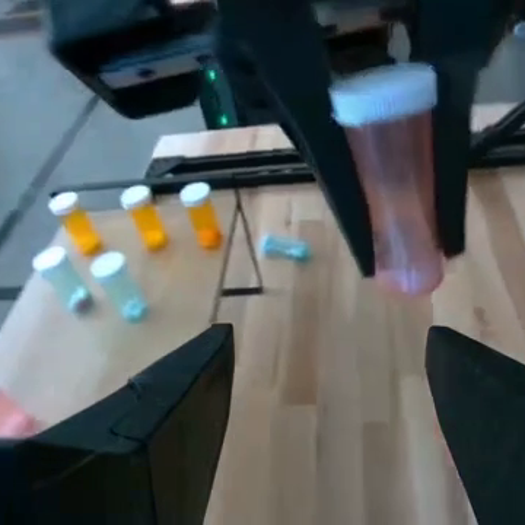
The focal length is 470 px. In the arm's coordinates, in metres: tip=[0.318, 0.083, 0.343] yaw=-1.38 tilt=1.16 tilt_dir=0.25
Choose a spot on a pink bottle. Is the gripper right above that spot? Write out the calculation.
Pink bottle: pixel (394, 191)
Spot straight below the gripper: below the picture
Gap right in the picture: about 0.018 m
Gap up in the picture: about 0.028 m
Picture right, in the arm's axes = (cos(yaw), sin(yaw)) = (cos(-1.38), sin(-1.38)) = (0.190, -0.982)
Picture up, in the arm's axes = (-sin(yaw), cos(yaw)) = (0.982, 0.190)
Move = gap right * picture right + gap up * picture up = 0.018 * (0.190, -0.982) + 0.028 * (0.982, 0.190) = (0.031, -0.012) m
Target = tip + move = (0.318, 0.083) + (0.031, -0.012) = (0.349, 0.071) m
Distance to move = sqrt(0.031^2 + (-0.012)^2) = 0.033 m
Lined up (within 0.02 m)? 0.033 >= 0.02, so no
